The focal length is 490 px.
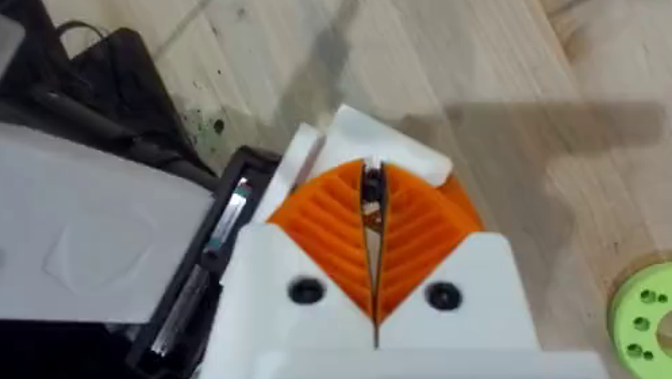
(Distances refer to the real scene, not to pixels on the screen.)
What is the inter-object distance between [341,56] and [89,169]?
0.230 metres

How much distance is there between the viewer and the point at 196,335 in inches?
8.71

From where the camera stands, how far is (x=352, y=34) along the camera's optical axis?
363mm

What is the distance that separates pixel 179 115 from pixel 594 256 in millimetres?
333

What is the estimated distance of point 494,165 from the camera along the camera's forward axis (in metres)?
0.347

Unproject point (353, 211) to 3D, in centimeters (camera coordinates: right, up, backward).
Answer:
(0.5, -0.7, -15.0)

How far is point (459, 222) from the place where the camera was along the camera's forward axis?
137 millimetres

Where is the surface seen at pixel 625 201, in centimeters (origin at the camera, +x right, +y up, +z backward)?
(19.7, -0.8, -32.7)

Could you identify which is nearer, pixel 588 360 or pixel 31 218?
pixel 588 360

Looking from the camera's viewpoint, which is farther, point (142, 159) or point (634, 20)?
point (634, 20)

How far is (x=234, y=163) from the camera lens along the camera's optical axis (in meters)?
0.211

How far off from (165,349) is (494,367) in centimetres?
16.3

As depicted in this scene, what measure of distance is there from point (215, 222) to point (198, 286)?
1.11 inches

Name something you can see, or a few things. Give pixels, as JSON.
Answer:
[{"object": "screw", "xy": [373, 183]}]

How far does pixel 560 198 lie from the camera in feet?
1.108

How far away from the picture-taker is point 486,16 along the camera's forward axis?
336mm

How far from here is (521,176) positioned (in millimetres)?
343

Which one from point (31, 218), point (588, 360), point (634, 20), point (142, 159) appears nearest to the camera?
point (588, 360)
